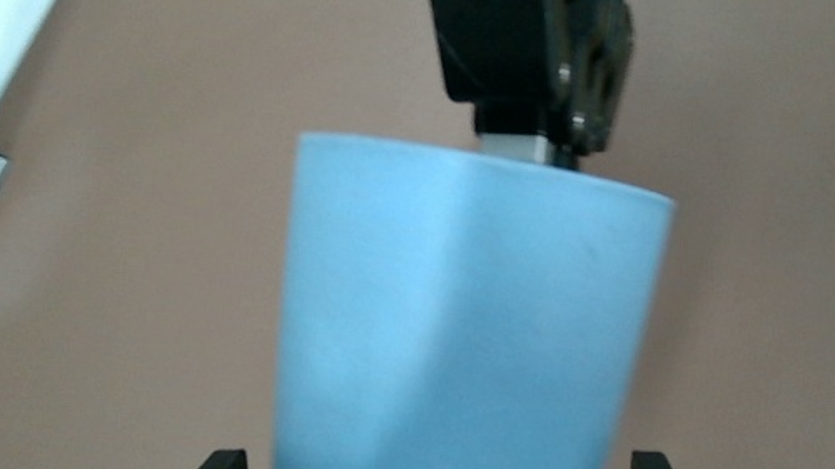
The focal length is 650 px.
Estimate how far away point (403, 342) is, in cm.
16.2
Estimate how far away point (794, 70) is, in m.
0.544
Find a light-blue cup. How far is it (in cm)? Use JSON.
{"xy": [468, 289], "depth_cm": 16.1}
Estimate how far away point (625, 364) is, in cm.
19.6
